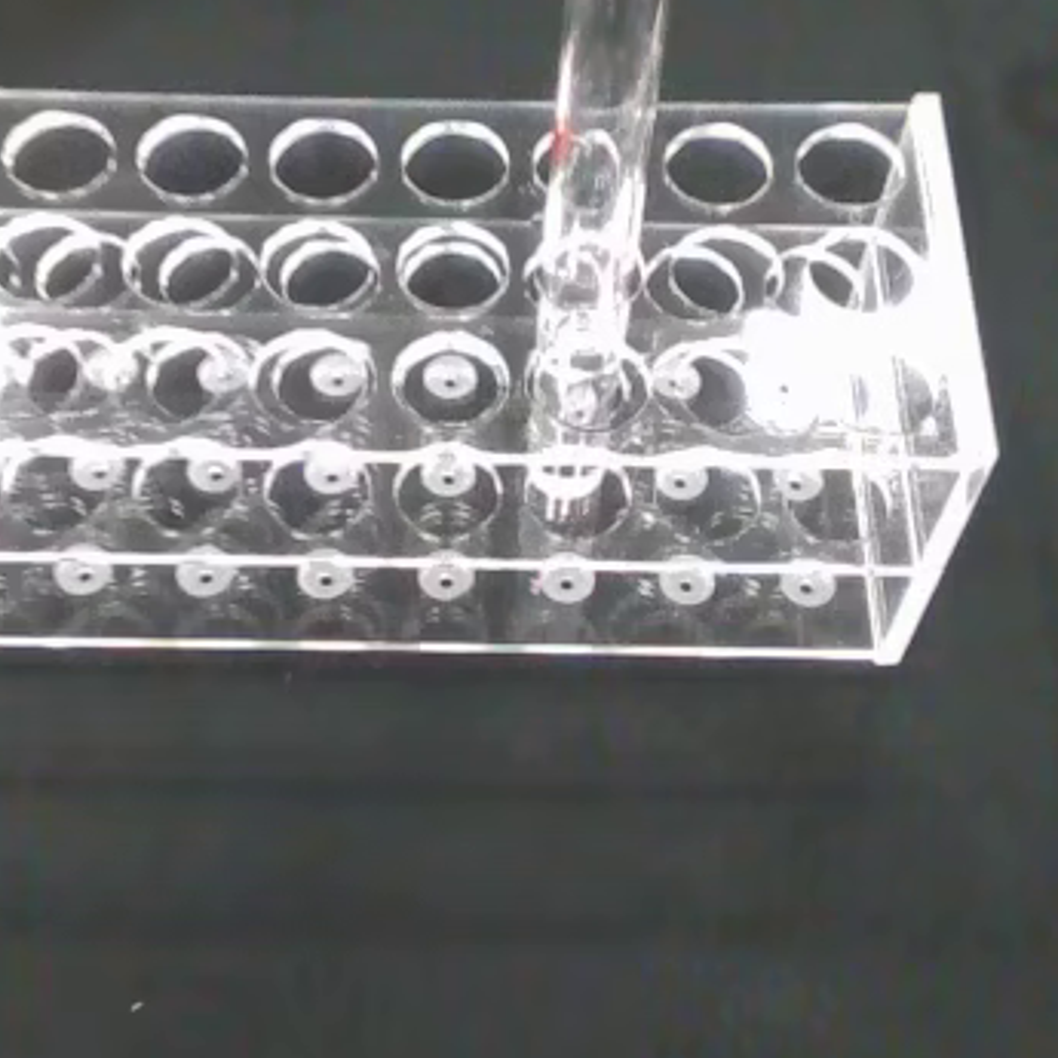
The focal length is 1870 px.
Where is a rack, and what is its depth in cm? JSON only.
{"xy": [234, 443], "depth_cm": 33.3}
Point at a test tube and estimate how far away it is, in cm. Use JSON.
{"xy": [614, 78], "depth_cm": 29.0}
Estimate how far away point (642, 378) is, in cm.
34.2
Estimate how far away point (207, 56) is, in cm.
44.7
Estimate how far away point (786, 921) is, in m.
0.337
